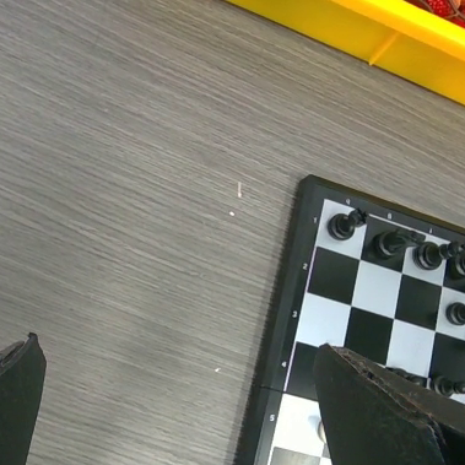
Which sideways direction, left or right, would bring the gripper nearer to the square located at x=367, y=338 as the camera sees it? right
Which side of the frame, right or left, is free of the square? left
